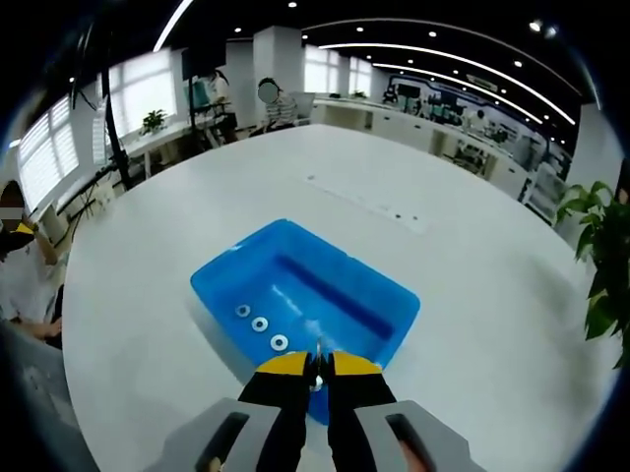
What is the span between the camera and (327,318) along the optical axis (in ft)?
0.639

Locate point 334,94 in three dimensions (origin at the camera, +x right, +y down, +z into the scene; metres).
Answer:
(0.444, -4.163, 4.359)

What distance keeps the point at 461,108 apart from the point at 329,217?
16.727ft

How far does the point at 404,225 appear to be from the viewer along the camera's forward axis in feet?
1.024

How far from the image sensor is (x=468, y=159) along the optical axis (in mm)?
2898

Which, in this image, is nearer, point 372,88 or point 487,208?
point 487,208

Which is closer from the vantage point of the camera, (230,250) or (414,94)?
(230,250)

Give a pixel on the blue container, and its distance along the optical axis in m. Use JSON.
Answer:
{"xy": [335, 280], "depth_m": 0.207}

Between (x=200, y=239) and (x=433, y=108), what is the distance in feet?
17.234

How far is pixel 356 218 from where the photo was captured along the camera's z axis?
319 mm

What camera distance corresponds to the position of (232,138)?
206.2 centimetres

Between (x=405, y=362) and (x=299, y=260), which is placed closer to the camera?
(x=405, y=362)

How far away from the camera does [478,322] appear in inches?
7.34

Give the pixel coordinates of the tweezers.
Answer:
(319, 353)

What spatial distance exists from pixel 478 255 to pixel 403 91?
509.5 cm

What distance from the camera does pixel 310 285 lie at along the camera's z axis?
220 millimetres

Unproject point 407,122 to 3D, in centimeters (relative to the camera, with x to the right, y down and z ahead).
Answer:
(99.3, -143.7, 182.8)

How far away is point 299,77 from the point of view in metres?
2.932

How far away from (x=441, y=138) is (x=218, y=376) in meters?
2.977
